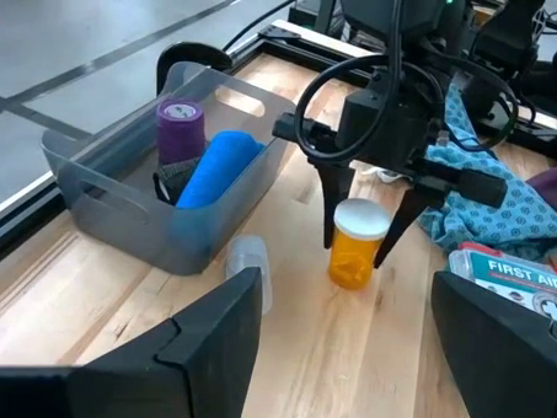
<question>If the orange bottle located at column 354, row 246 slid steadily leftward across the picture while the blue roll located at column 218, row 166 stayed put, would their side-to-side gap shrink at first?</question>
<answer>yes</answer>
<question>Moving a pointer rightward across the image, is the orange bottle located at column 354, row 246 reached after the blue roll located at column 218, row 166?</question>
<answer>yes</answer>
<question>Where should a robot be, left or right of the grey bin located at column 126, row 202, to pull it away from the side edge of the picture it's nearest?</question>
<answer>right</answer>
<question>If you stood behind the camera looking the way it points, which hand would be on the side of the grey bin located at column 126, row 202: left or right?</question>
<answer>left</answer>
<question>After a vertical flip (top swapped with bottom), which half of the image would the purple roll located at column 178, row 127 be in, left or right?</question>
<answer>left</answer>
